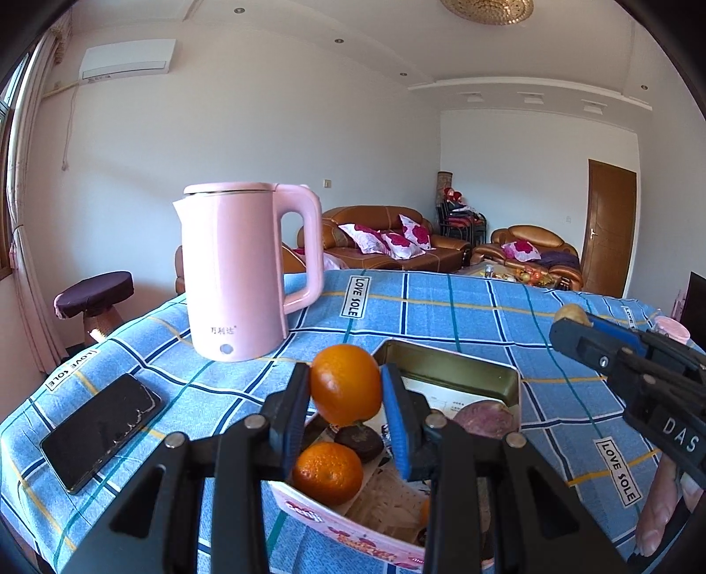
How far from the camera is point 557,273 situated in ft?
8.079

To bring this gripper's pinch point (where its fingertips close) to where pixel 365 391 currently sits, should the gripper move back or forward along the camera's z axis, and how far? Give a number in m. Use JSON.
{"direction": "back", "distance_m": 0.021}

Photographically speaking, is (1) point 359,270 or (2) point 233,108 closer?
(1) point 359,270

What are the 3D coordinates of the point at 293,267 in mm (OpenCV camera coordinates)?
(-220, -146, 1116)

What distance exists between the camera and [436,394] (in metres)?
0.262

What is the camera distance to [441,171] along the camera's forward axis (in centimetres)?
407.5

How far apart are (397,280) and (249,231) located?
0.264m

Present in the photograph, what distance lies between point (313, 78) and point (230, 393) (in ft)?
10.060

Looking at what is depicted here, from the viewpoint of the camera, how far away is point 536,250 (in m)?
2.789

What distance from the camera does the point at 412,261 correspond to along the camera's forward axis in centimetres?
245.3

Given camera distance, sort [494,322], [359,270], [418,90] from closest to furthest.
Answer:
[494,322]
[359,270]
[418,90]

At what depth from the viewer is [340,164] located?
269.8 cm

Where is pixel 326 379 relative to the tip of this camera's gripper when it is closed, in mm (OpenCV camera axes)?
(-8, -2, -19)

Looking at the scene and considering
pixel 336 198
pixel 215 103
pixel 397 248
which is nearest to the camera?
pixel 215 103

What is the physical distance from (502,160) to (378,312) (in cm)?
439.9

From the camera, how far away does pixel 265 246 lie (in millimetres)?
305

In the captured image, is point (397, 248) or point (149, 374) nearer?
point (149, 374)

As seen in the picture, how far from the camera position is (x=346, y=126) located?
2590mm

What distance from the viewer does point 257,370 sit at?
29.5cm

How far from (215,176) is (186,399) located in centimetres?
216.3

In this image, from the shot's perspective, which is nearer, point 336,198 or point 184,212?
point 184,212

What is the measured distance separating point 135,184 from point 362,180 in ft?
7.930

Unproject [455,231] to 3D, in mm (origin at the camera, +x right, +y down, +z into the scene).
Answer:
(1620, -1042, 3669)

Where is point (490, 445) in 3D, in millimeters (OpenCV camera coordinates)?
(45, 45, 67)

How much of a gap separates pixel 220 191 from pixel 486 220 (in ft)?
14.475

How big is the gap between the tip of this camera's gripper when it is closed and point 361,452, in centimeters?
8.6

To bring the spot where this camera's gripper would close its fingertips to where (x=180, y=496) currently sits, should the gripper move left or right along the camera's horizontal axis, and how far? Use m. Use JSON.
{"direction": "left", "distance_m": 0.042}
